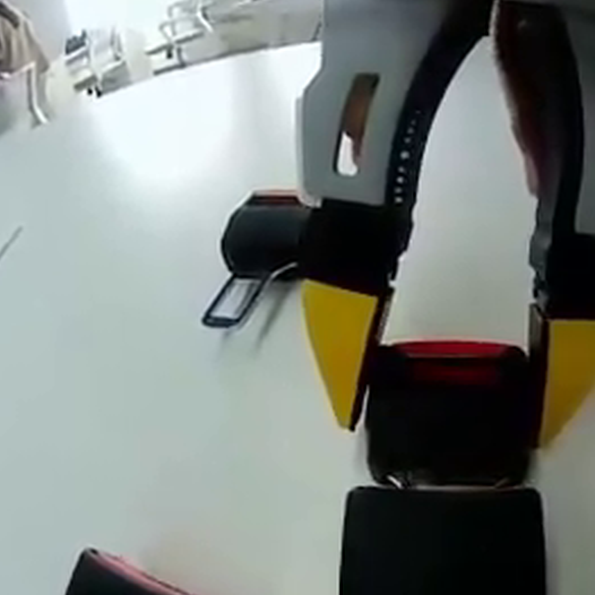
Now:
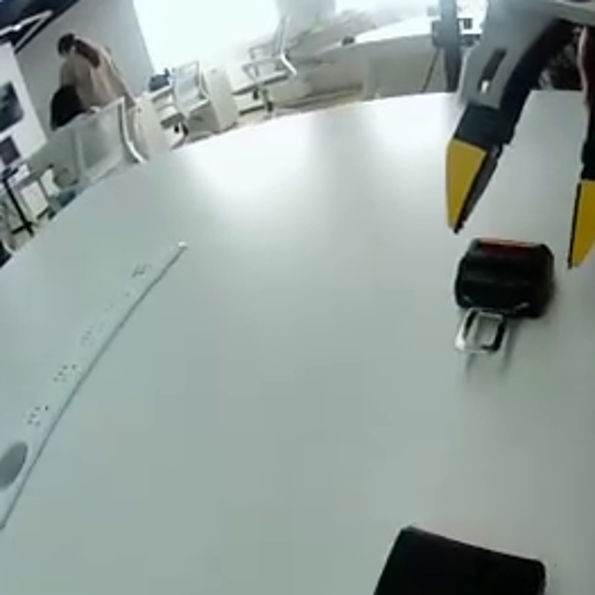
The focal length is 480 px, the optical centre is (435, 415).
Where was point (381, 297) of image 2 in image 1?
[170, 264]
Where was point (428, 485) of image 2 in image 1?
[165, 481]
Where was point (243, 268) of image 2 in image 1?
[64, 242]
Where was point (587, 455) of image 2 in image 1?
[341, 445]
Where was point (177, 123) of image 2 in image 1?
[90, 85]
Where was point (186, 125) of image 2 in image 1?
[99, 87]
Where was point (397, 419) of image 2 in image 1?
[149, 404]
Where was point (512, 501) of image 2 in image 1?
[245, 502]
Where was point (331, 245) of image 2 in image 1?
[144, 210]
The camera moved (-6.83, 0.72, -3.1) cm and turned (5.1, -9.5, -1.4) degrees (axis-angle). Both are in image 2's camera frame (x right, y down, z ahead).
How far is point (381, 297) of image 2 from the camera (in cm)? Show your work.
Same point in image 1: (170, 264)
Lens distortion: too large to triangulate
Depth by eye ≈ 27.4 cm
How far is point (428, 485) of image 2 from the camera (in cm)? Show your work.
Same point in image 1: (165, 481)
Lens distortion: too large to triangulate
Depth by eye ≈ 19.3 cm
